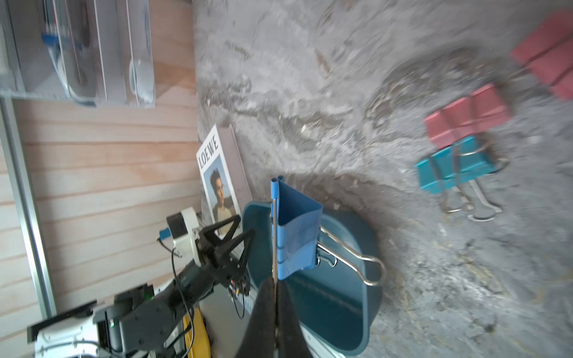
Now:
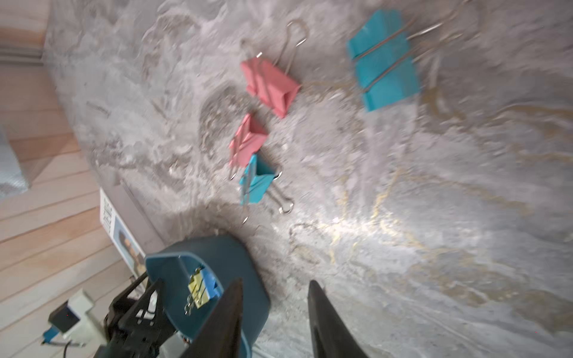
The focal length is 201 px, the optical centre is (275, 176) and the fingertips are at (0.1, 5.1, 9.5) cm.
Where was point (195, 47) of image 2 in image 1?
out of view
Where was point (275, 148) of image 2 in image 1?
[511, 137]
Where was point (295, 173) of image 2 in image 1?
[533, 177]
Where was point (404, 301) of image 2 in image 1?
out of view
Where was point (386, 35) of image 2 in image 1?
out of view
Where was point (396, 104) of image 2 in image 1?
out of view
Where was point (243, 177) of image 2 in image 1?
[427, 159]
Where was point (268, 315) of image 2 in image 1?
[375, 317]
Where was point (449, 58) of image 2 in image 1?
out of view
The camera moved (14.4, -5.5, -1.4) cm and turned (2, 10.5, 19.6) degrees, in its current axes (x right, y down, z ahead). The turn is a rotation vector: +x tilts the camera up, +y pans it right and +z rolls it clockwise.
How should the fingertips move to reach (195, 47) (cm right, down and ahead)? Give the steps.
In image 1: out of view, so can't triangulate
Depth ~ 23.6 cm
Right of the camera ~ -9.4 cm
Down from the camera ~ -14.2 cm
Offset = (right, down, depth) - fingertips = (-9.4, -14.2, 23.6) - (0.1, 5.1, 9.5) = (-9.5, -19.3, 14.1) cm
Between the fingers? no
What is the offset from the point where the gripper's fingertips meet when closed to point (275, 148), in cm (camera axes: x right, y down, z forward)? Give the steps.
In image 1: (511, 137)
Lens distortion: small
Without the rotation = (511, 137) rotated by (-2, -10.5, -19.6) degrees = (417, 91)
Disparity in x = 417 - 275 = 142 px
Pixels from centre = 417 - 275 = 142 px
Depth = (focal length * move right - pixels from centre * move ahead) / disparity = (201 * 14.4 - 142 * (-1.4)) / 142 = (2894.4 - (-198.8)) / 142 = 3093.2 / 142 = 21.8 cm
Right of the camera = (x - centre x) * depth / focal length = (275 - 275) * 21.8 / 201 = 0.0 cm
Down from the camera = (y - centre y) * depth / focal length = (148 - 176) * 21.8 / 201 = -3.0 cm
Offset = (right, down, depth) - fingertips = (0.0, -3.0, 21.8) - (0.1, 5.1, 9.5) = (-0.1, -8.1, 12.3) cm
Between the fingers? no
